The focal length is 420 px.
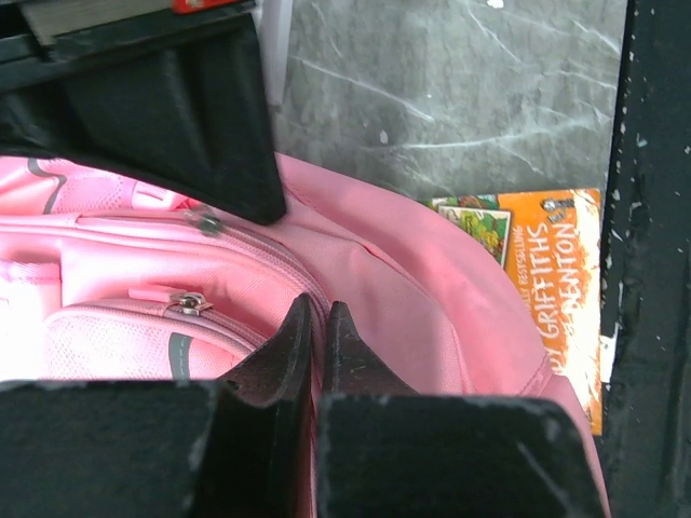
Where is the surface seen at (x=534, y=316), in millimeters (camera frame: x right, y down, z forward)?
(103, 30, 227)

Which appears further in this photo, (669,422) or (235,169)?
(669,422)

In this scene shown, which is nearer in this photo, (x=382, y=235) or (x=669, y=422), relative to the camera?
(x=382, y=235)

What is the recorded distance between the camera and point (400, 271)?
0.570 ft

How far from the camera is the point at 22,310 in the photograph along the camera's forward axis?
0.667ft

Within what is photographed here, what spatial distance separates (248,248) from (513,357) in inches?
5.00

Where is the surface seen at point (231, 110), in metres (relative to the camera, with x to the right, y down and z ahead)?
(-0.036, -0.048, 0.134)

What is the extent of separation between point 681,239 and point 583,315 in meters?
0.074

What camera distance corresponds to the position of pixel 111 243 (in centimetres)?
19.2

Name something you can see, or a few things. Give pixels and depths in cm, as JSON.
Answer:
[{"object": "orange book", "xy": [553, 292], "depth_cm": 22.4}]

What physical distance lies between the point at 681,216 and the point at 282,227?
0.724ft

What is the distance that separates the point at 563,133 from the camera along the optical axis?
249mm

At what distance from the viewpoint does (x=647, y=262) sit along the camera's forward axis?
0.771 ft

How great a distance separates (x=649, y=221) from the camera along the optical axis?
23.6 cm

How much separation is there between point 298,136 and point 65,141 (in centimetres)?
19.1

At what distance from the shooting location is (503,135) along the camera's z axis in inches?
10.12

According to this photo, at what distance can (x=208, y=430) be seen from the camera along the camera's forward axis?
0.118 feet

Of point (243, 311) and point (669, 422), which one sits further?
point (669, 422)
